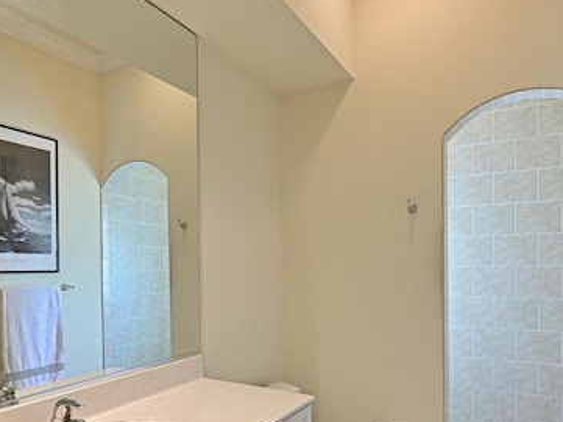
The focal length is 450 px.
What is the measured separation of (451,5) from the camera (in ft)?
7.49

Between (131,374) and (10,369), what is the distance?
412mm

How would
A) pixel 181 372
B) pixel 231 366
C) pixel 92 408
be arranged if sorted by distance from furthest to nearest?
1. pixel 231 366
2. pixel 181 372
3. pixel 92 408

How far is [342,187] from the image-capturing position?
2.43m

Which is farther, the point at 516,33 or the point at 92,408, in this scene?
the point at 516,33

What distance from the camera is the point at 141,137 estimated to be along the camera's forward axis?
178 cm

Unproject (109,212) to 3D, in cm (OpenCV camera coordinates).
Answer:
(-62, 1, 161)

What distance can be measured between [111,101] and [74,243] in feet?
1.77

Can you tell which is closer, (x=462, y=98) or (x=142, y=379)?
(x=142, y=379)

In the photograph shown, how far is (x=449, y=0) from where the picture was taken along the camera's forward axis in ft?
7.52

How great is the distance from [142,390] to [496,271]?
2.35 metres

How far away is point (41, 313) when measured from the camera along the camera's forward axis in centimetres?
133

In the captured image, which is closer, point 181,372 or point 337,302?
point 181,372

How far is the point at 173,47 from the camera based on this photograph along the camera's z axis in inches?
76.3

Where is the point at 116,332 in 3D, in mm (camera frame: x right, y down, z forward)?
(-604, 446, 1571)

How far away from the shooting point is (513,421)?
2.71m

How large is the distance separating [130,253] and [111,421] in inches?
24.7

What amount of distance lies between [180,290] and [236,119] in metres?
0.91

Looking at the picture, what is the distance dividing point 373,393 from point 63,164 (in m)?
1.78

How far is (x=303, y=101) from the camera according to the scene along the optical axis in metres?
2.62

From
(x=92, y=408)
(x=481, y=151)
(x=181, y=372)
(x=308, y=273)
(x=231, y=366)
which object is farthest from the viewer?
(x=481, y=151)

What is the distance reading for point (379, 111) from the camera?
7.81 feet

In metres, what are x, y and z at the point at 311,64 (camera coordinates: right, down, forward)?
(0.14, -0.70, 2.32)
